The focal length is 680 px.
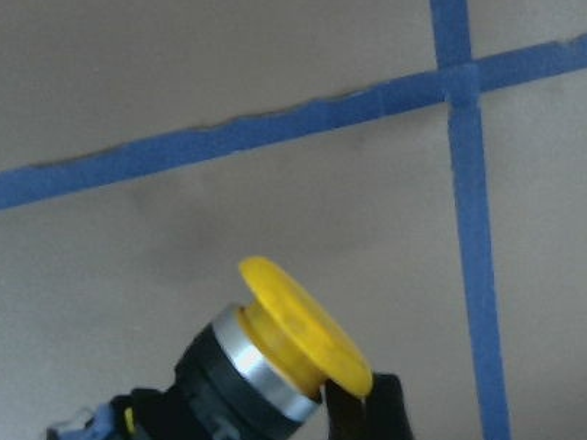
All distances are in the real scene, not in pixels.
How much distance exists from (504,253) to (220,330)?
4.18 inches

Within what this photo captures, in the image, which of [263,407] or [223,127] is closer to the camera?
[263,407]

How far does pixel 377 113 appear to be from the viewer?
0.182 m

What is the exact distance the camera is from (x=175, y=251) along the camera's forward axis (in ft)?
0.629

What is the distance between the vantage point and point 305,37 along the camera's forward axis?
16.9cm

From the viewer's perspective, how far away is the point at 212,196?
186mm

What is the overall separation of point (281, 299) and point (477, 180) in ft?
0.273

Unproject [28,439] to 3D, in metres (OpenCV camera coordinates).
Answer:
(-0.081, 0.067, 0.214)

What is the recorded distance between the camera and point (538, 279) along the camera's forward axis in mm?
216

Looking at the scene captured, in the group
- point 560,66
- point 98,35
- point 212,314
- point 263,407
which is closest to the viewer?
point 263,407

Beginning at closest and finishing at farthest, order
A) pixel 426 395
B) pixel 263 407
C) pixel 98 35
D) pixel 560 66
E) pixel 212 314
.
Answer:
pixel 263 407
pixel 98 35
pixel 560 66
pixel 212 314
pixel 426 395

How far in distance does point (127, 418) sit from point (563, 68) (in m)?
0.143

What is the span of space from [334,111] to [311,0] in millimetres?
30

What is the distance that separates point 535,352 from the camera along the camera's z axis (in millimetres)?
230

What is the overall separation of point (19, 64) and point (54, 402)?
4.10 inches

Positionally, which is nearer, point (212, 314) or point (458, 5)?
point (458, 5)

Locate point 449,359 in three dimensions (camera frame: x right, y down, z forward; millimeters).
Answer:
(52, 46, 225)

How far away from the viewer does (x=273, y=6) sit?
16.4 cm

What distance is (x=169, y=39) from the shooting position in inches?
6.48

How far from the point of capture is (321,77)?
0.175 meters

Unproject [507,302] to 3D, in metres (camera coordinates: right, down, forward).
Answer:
(0.069, 0.027, 0.218)

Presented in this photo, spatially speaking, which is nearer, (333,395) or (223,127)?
(333,395)

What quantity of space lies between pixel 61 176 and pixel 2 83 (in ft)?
0.090
